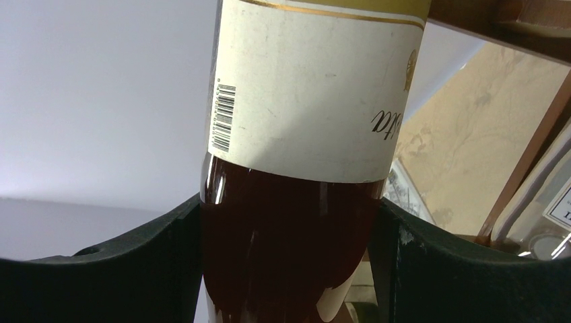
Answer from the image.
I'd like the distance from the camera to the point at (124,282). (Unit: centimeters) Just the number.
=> 6.7
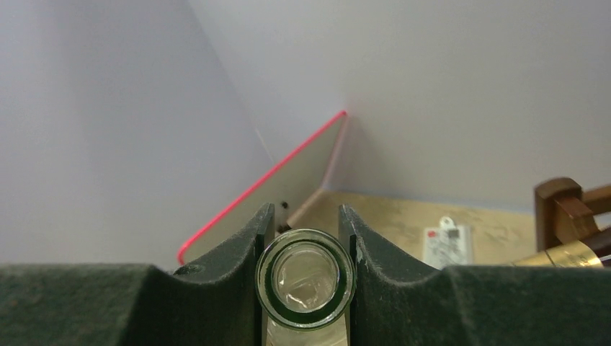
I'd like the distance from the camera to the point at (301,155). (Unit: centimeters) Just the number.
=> 57.3
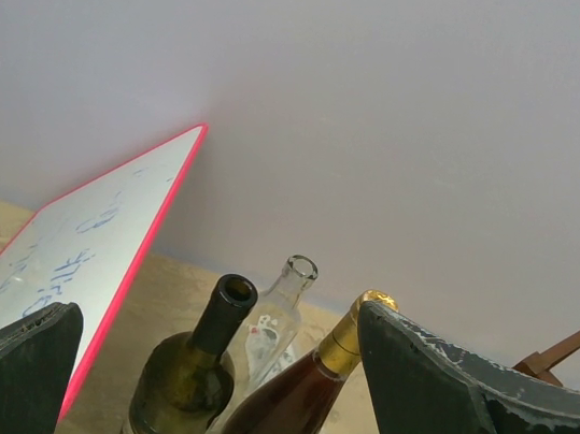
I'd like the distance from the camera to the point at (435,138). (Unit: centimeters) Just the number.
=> 57.3
